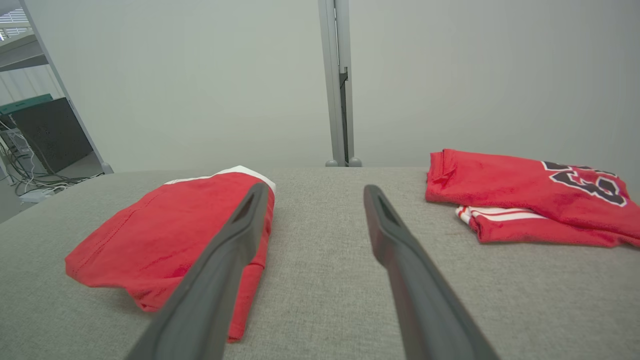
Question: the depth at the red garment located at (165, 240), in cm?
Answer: 21cm

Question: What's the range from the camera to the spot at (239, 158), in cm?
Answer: 82cm

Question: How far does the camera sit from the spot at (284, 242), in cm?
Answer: 27cm

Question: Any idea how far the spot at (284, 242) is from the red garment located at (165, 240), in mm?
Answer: 115mm

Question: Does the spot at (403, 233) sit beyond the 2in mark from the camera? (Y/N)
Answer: Y

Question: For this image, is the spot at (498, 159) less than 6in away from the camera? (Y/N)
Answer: N

